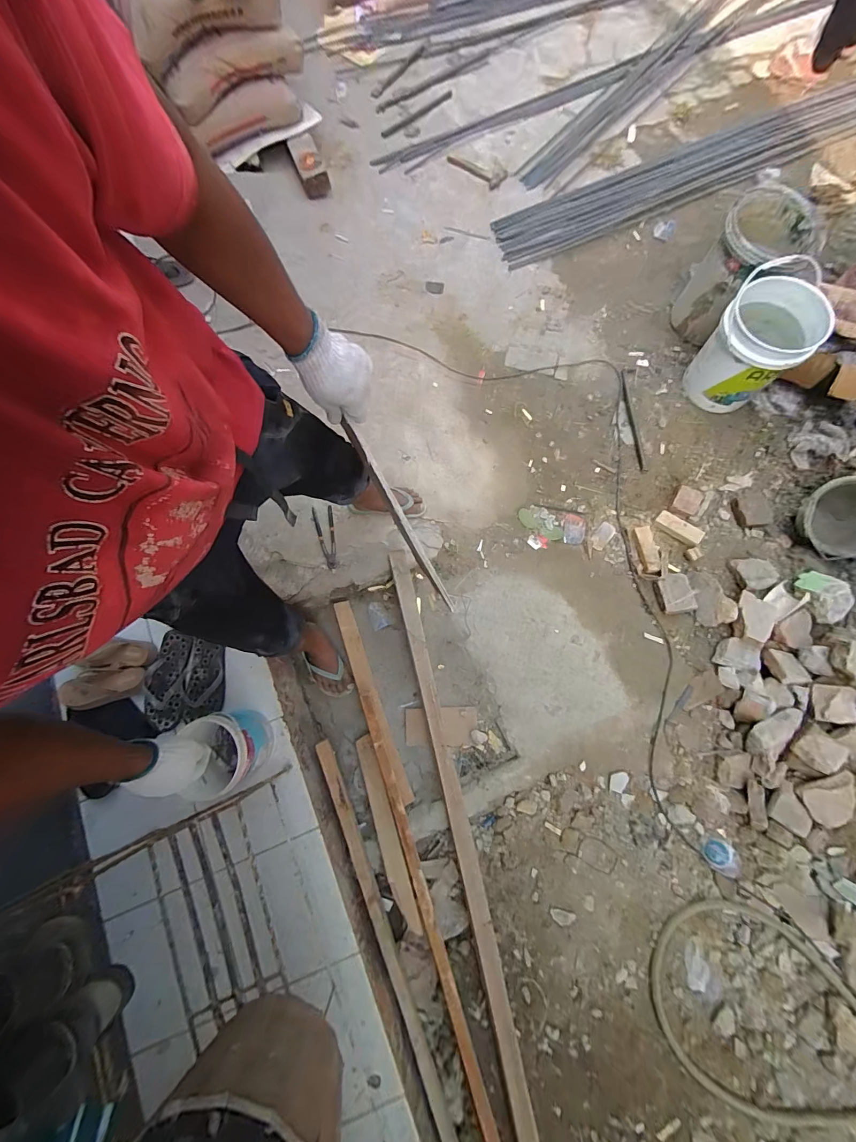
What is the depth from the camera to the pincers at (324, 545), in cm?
128.7
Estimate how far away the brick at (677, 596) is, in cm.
136.6
